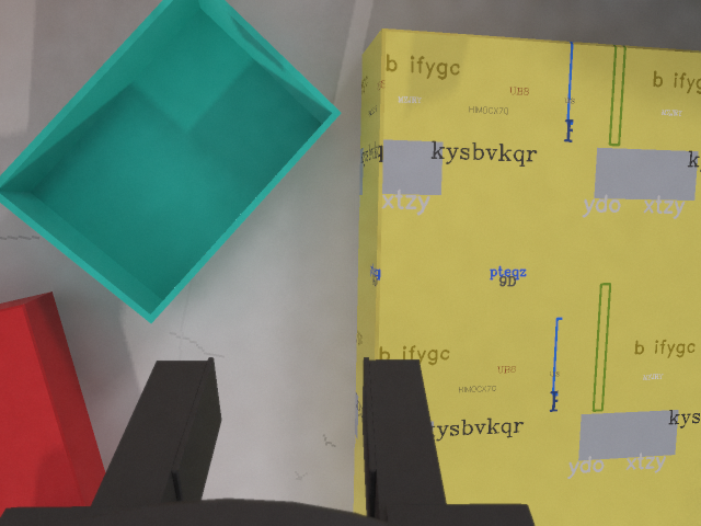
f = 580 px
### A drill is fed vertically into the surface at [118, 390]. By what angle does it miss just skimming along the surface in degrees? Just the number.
90

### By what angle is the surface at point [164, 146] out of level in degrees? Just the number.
0

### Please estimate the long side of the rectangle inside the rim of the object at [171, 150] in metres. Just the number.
0.065

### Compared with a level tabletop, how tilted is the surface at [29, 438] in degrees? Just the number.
0

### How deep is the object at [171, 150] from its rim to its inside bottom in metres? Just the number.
0.020

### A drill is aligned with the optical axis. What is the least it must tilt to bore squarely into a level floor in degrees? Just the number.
11

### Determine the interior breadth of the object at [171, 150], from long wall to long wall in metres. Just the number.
0.043

